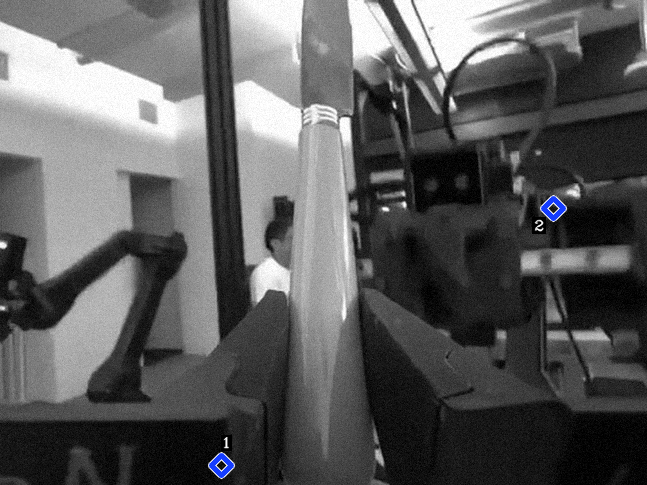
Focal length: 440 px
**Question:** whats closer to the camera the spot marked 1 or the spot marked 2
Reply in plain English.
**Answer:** The spot marked 1 is the nearer one.

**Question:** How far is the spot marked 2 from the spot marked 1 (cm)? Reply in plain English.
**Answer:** That's roughly 25.1 cm.

